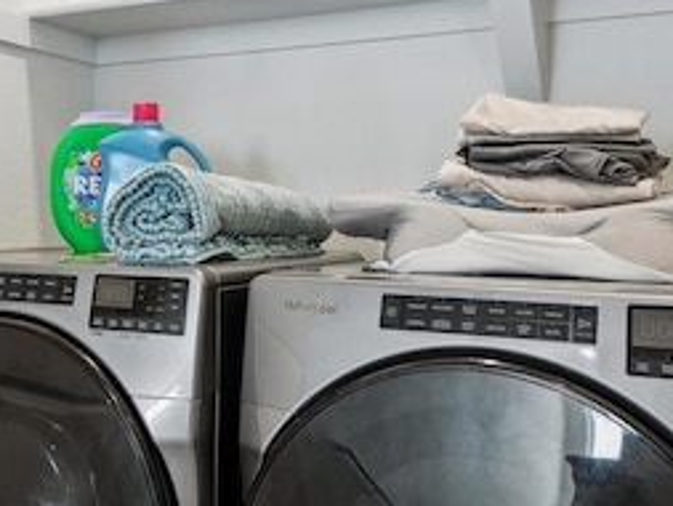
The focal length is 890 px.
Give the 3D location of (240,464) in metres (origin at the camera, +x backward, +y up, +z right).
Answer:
(-1.19, -0.28, -0.13)

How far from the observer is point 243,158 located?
2033 mm

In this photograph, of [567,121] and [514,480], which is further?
[567,121]

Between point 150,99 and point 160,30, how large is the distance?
167mm

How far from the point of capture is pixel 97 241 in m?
1.64

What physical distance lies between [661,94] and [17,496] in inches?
53.4

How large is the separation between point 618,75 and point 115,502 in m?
1.24

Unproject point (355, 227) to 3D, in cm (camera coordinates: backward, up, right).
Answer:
(-138, 4, 2)

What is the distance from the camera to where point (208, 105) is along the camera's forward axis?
81.2 inches

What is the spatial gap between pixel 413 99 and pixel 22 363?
3.42ft

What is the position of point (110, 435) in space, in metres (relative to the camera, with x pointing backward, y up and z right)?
(-1.17, -0.25, -0.31)

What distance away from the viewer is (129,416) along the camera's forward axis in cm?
116

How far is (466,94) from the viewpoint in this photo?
6.18 ft

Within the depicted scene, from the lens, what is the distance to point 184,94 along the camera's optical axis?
6.82 ft

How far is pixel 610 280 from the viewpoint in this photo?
118cm

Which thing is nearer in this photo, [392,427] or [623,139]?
[392,427]

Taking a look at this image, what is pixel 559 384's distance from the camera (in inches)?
40.0

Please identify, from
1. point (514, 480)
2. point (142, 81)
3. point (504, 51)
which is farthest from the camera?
point (142, 81)

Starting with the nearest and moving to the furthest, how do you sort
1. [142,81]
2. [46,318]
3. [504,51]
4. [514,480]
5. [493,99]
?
[514,480]
[46,318]
[493,99]
[504,51]
[142,81]

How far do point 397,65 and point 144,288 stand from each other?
93cm

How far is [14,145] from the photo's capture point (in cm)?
188

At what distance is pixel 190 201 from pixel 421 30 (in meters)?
0.80

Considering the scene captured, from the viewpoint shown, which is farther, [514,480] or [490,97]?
[490,97]
